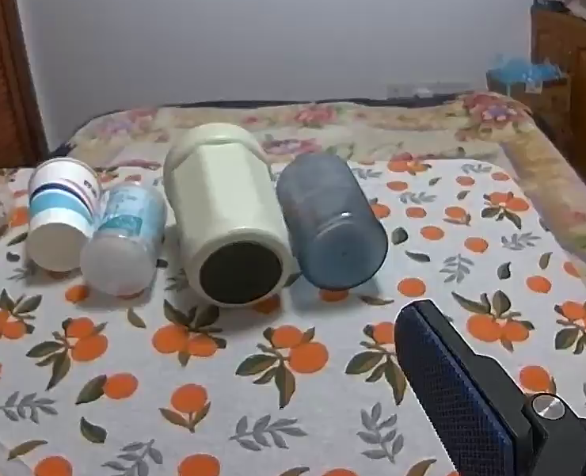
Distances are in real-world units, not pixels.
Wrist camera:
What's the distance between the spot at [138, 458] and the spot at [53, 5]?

2.48 m

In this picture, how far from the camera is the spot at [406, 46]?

2.15 m

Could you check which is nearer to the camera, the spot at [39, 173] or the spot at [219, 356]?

the spot at [219, 356]

